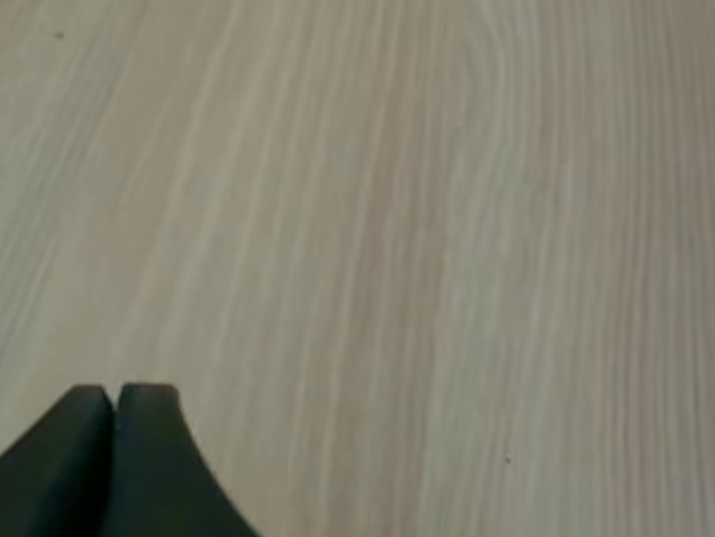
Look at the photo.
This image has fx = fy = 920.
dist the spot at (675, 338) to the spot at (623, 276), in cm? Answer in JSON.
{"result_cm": 2.1}
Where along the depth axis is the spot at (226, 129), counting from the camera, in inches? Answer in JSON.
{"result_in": 10.8}
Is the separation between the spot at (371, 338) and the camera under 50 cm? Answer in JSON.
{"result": true}
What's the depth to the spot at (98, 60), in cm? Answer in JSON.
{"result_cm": 28.0}
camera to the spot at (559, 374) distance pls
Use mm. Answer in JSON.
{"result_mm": 252}
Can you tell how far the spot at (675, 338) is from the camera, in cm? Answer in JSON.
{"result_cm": 26.2}
